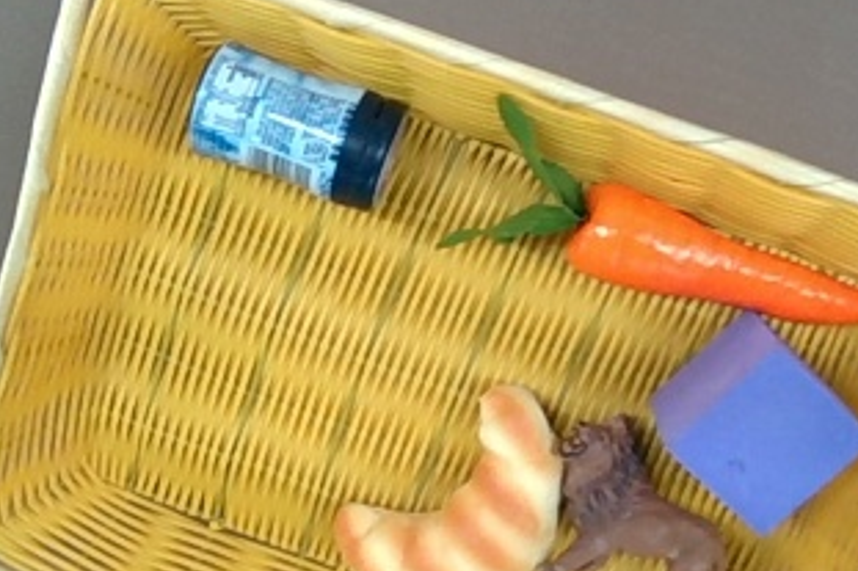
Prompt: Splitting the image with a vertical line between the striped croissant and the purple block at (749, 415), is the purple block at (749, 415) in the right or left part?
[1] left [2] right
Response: 2

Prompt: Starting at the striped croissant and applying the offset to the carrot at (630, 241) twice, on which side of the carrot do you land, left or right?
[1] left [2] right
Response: 2

